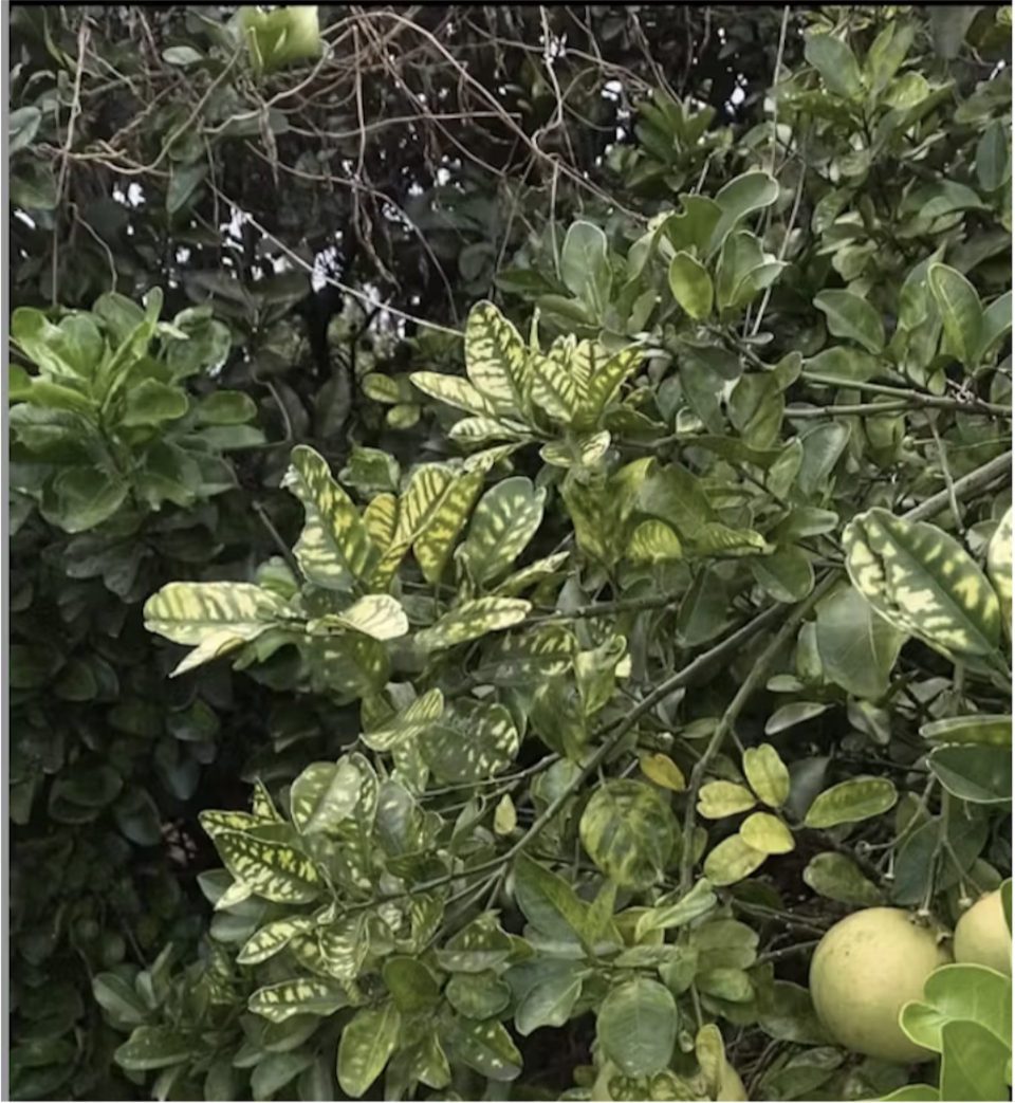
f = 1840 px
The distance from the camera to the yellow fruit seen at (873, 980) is 1.3 m.
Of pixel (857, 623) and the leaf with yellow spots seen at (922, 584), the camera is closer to the leaf with yellow spots seen at (922, 584).
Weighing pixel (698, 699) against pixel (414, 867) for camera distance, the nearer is pixel (414, 867).
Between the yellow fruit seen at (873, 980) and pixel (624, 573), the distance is 0.4 m.
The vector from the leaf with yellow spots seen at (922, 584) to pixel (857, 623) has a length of 0.2 m.
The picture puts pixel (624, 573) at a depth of 1.5 m.
